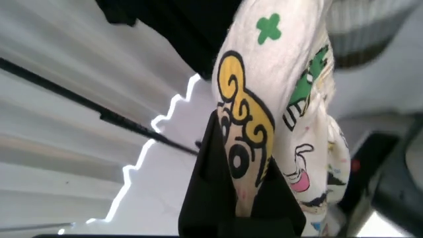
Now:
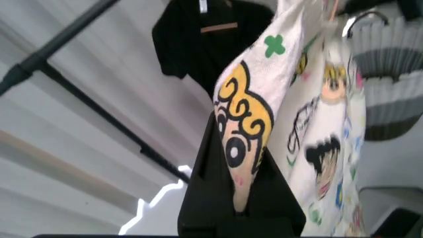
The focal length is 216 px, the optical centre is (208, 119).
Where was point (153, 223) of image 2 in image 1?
[143, 187]
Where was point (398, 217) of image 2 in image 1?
[373, 140]
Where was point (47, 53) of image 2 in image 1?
out of view
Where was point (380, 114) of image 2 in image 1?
[355, 38]
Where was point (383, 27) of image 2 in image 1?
out of view
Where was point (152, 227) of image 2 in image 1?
[142, 189]
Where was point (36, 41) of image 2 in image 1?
out of view
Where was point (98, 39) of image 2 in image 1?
out of view
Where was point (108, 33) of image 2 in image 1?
out of view
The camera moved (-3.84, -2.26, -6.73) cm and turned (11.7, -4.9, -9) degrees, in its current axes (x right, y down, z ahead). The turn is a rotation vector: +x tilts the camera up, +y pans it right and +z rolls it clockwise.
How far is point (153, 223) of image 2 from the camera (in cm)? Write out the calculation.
Same point in image 1: (143, 187)
Lens distortion: small
With the camera's turn undone = (143, 187) rotated by (-11.7, 4.9, 9) degrees = (144, 226)
Shift in x = 144 - 153 = -9 px, too small to triangulate
Depth by eye: about 137.6 cm
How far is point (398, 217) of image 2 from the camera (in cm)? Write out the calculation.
Same point in image 1: (373, 140)
Lens distortion: small
With the camera's turn undone = (373, 140) rotated by (-11.7, 4.9, 9) degrees = (405, 221)
Shift in x = 405 - 398 = 7 px, too small to triangulate
Depth by eye: about 67.7 cm
